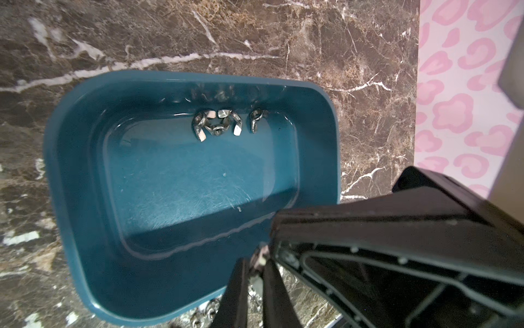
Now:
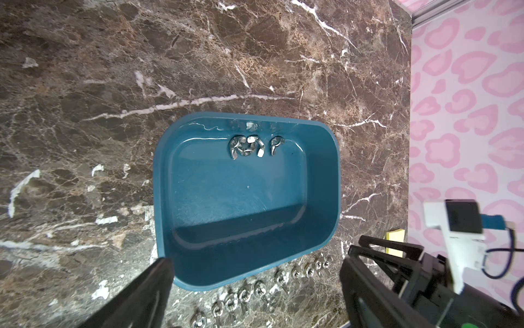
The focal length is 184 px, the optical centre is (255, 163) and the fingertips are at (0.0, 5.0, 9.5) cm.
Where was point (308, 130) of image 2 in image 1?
[298, 95]
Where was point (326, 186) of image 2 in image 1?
[322, 165]
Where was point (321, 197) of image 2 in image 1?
[317, 178]
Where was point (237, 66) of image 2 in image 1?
[195, 12]
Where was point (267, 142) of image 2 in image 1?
[246, 116]
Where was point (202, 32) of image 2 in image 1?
out of view
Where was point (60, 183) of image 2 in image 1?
out of view
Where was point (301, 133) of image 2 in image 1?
[289, 100]
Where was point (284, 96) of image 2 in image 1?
[265, 54]
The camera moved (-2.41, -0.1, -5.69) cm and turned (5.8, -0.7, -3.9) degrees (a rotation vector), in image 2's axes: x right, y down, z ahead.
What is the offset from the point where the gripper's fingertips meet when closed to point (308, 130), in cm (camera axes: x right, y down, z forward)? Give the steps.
Same point in image 1: (298, 95)
Lens distortion: small, but non-square pixels can throw off triangulation
Estimated depth: about 27.2 cm
Right of the camera: about 7.8 cm
Down from the camera: about -4.6 cm
From the fingertips = (right, down, depth) - fingertips = (7.8, -4.6, 27.2) - (0.0, 5.0, 9.5) = (7.8, -9.6, 17.7) cm
Would the fingertips close on that exact spot? no
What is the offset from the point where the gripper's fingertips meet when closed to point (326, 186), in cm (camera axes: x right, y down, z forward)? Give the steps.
Same point in image 1: (322, 165)
Lens distortion: small
Corrected for the turn = (322, 165) rotated by (-5.8, 0.7, 3.9) degrees = (324, 188)
Shift in x = 324 - 326 = -2 px, too small to triangulate
Estimated depth: about 28.2 cm
Right of the camera: about 10.8 cm
Down from the camera: about 3.3 cm
From the fingertips = (right, down, depth) - fingertips = (10.8, 3.3, 28.2) - (0.0, 5.0, 9.5) = (10.8, -1.7, 18.7) cm
Would the fingertips close on that exact spot? no
